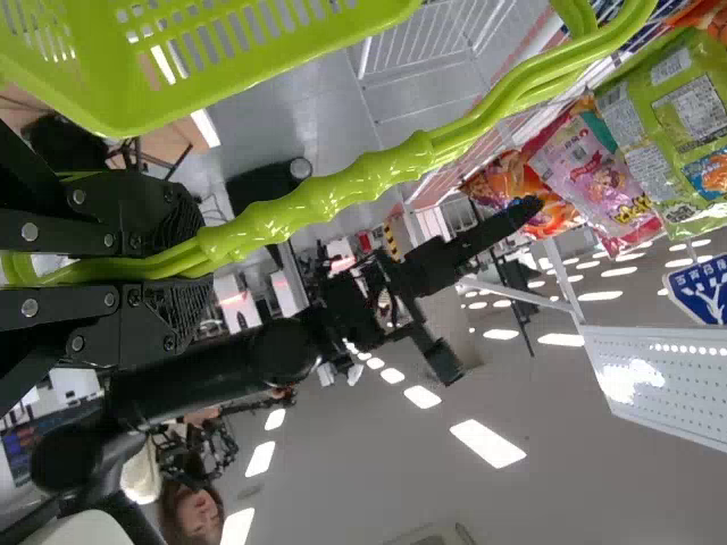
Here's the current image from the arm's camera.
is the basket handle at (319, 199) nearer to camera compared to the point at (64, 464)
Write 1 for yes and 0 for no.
1

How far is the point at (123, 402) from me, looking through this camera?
approximately 51.4 centimeters

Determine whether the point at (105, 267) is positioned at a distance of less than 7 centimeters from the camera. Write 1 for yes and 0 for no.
0

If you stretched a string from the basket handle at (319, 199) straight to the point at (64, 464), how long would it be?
approximately 52.1 centimeters

